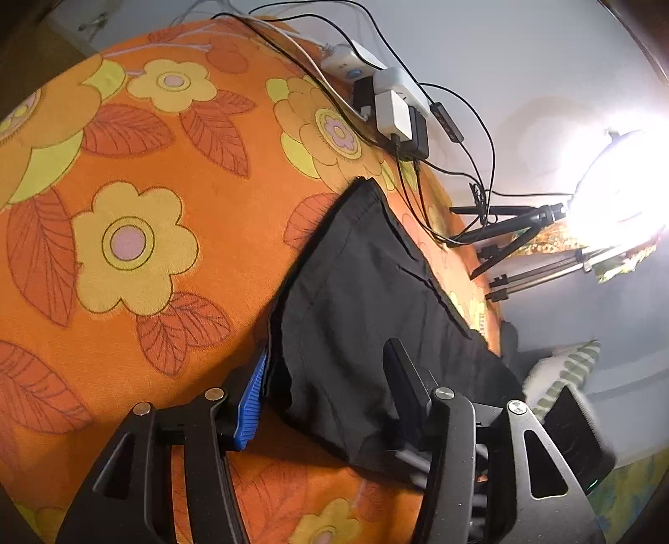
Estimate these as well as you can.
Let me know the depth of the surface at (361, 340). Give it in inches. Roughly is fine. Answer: 6 in
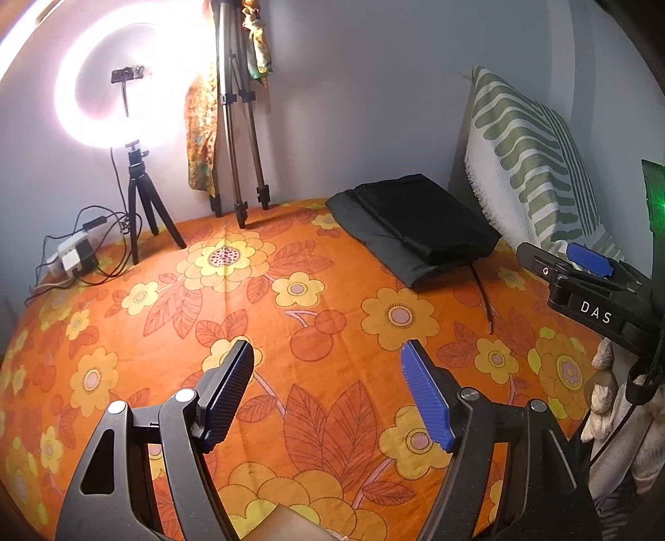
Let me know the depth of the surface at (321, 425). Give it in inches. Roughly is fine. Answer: 8 in
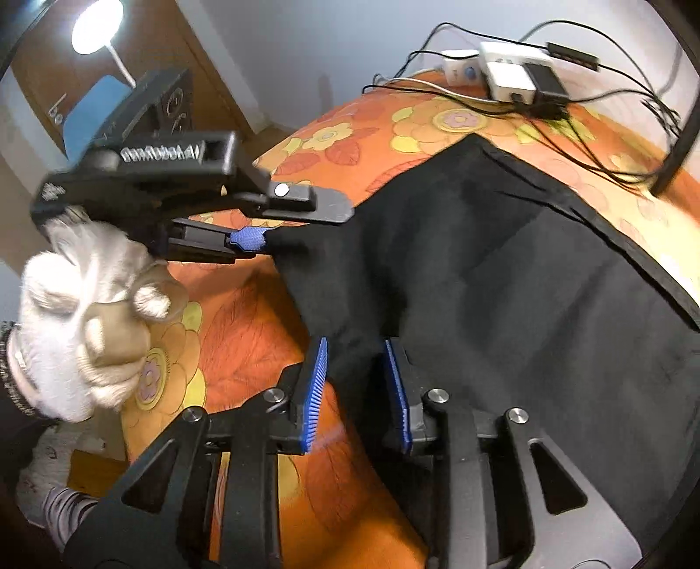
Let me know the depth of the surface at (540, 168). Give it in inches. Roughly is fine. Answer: 6 in
